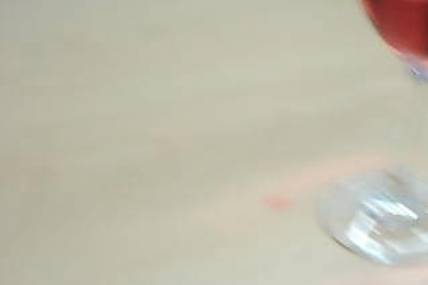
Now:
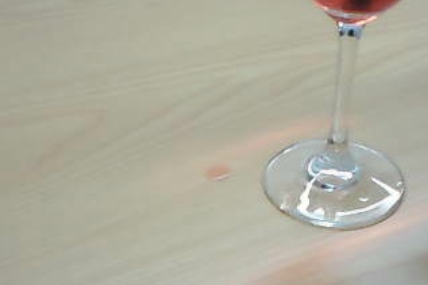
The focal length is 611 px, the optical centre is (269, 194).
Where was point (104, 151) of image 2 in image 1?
[165, 179]
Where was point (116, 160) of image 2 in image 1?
[177, 187]
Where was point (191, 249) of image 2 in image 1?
[248, 278]
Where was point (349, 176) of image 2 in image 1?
[410, 213]
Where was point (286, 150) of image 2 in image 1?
[344, 183]
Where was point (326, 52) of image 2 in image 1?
[384, 86]
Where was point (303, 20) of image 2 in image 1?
[361, 55]
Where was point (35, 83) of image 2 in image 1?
[101, 110]
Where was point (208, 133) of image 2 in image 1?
[266, 163]
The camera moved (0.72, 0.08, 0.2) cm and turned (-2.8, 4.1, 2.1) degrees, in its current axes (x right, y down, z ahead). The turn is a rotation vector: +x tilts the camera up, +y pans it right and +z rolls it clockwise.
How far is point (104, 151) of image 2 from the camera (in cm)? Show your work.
Same point in image 1: (165, 179)
Lens distortion: small
With the camera's turn undone = (165, 179) rotated by (2.8, -4.1, -2.1) degrees = (118, 153)
Disparity in x = 118 - 104 = 14 px
Pixels from centre = 118 - 269 = -151 px
Depth = (focal length * move right - pixels from centre * move ahead) / disparity = (611 * 0.72 - (-151) * 0.2) / 14 = (439.92 - (-30.2)) / 14 = 470.12 / 14 = 33.6 cm
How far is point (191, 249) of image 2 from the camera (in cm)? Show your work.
Same point in image 1: (248, 278)
Lens distortion: small
With the camera's turn undone = (248, 278) rotated by (2.8, -4.1, -2.1) degrees = (207, 250)
Disparity in x = 207 - 191 = 16 px
Pixels from centre = 207 - 269 = -62 px
Depth = (focal length * move right - pixels from centre * move ahead) / disparity = (611 * 0.72 - (-62) * 0.2) / 16 = (439.92 - (-12.4)) / 16 = 452.32 / 16 = 28.3 cm
